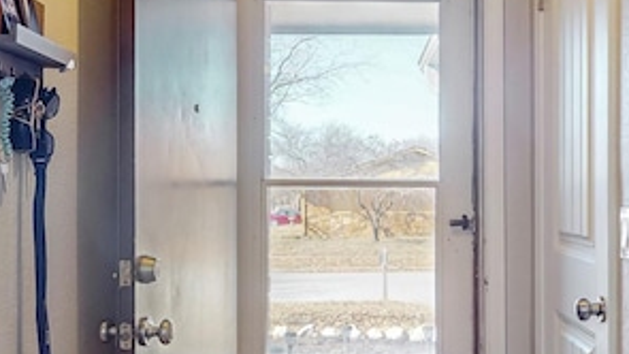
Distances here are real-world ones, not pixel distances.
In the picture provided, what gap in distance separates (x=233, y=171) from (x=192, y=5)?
21.8 inches

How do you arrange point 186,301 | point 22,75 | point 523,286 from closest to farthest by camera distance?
1. point 22,75
2. point 186,301
3. point 523,286

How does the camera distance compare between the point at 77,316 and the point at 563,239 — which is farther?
the point at 563,239

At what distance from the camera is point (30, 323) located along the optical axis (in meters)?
1.32

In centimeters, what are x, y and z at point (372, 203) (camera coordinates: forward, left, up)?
(230, -20, -9)

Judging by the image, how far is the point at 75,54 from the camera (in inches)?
61.2

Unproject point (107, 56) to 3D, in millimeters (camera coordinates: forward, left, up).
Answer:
(1713, 488, 281)

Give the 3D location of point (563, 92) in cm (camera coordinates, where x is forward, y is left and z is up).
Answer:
(187, -70, 23)

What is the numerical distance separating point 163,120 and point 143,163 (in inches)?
5.9

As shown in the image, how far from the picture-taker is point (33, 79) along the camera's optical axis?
131 centimetres

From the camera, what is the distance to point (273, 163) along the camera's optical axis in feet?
7.68

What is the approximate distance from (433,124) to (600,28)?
794 mm

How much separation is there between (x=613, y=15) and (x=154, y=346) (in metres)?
1.25

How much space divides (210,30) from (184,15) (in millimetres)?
206

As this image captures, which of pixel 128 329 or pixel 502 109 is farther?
pixel 502 109

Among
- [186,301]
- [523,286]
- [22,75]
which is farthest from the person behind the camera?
[523,286]

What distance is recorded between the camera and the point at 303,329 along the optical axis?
2.30 m

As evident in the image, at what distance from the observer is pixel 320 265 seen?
2.30 meters

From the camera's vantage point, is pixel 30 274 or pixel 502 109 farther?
pixel 502 109

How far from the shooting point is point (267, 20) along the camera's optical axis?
7.82ft

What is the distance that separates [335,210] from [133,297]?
982mm

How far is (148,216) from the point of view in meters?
1.53

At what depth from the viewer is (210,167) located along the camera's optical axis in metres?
1.96
